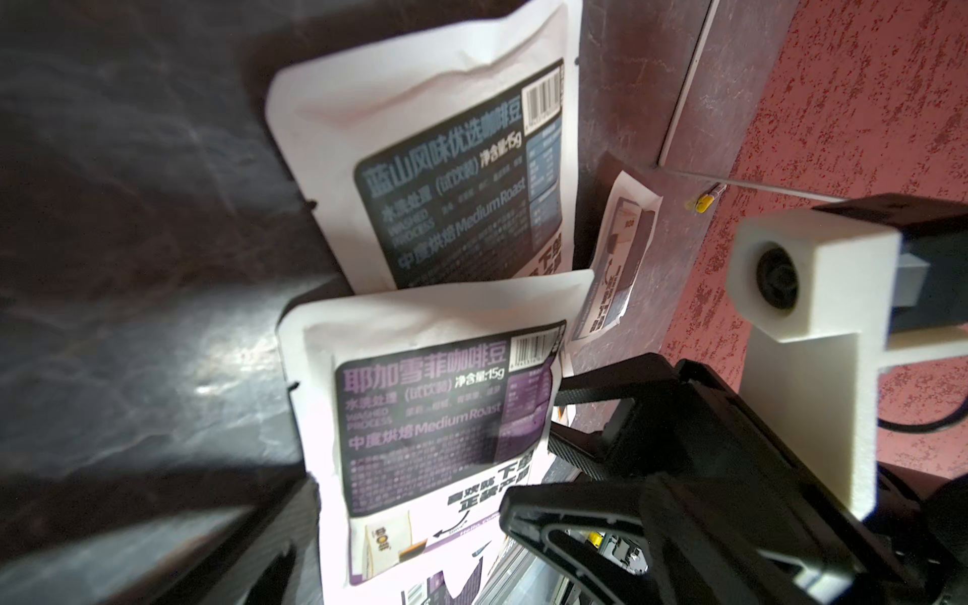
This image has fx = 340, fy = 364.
- Tell me the along-axis distance from the gripper's tips to the grey-blue pouch at <445, 184>. Round it.
- roughly 3 cm
- how much left or right till im lined up with the floor purple pouch at <445, 420>
Round it.
- left 1 cm
- Distance and direction, both horizontal and vertical, from the gripper's aim to the grey-blue pouch at <445, 184>? Round it.
- left 1 cm; up 7 cm
